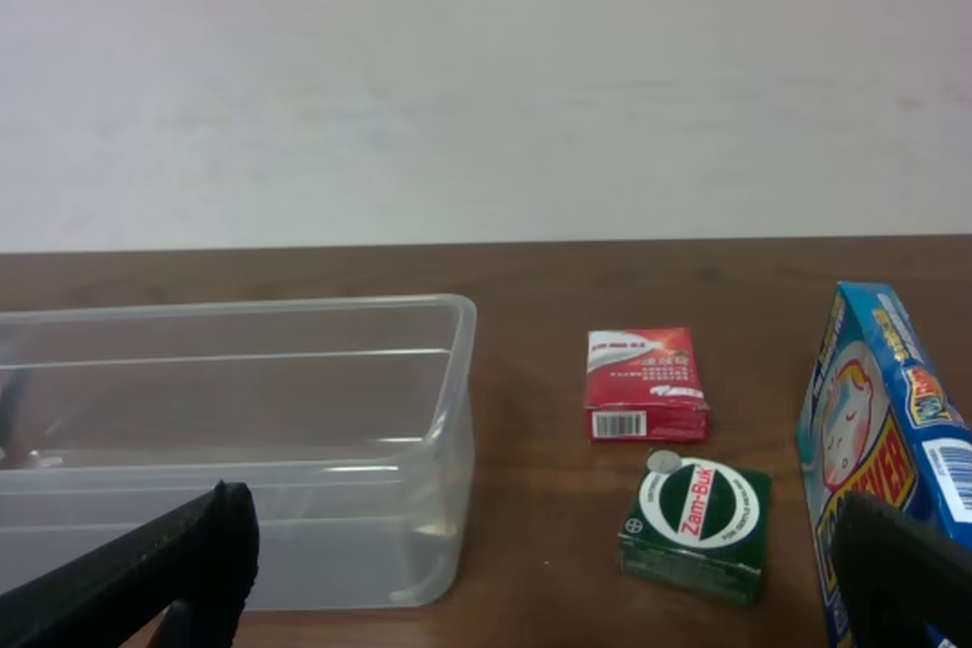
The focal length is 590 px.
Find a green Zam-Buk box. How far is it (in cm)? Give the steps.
Location: (690, 537)
Opposite edges: (630, 509), (764, 541)
Size in pixels = √((764 − 630)² + (541 − 509)²) = 138 px
Physical size ≈ 5.9 cm
Depth = focal length × physical size ÷ size in pixels = 590 × 5.9 ÷ 138 = 25.2 cm
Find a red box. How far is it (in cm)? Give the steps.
Location: (647, 405)
Opposite edges: (587, 385), (701, 385)
Size in pixels = 701 − 587 = 114 px
Physical size ≈ 6.6 cm
Depth = focal length × physical size ÷ size in pixels = 590 × 6.6 ÷ 114 = 34.2 cm
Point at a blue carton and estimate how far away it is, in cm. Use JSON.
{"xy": [886, 443], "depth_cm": 21.9}
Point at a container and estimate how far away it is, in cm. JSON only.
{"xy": [290, 396], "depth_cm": 35.3}
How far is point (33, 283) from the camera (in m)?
0.600
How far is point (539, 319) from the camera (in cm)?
48.0
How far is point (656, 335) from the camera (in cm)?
39.2
